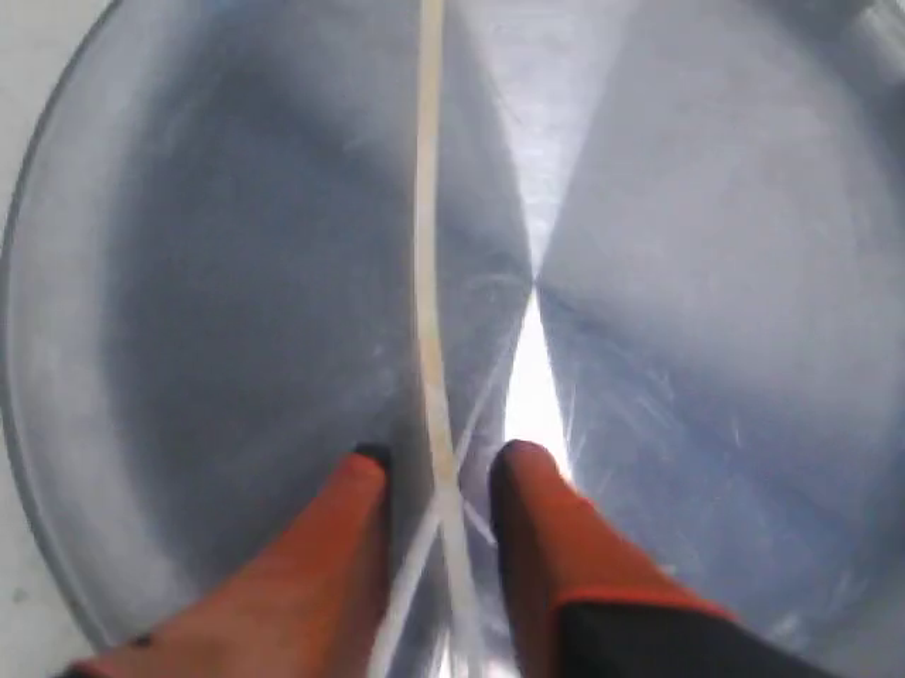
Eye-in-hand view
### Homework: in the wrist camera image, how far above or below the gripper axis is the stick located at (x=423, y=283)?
up by 14 mm

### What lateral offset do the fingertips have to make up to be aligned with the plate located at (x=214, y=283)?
left by 60 mm

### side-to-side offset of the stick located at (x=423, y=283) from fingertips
left by 6 mm

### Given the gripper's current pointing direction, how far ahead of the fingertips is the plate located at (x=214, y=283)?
about 70 mm

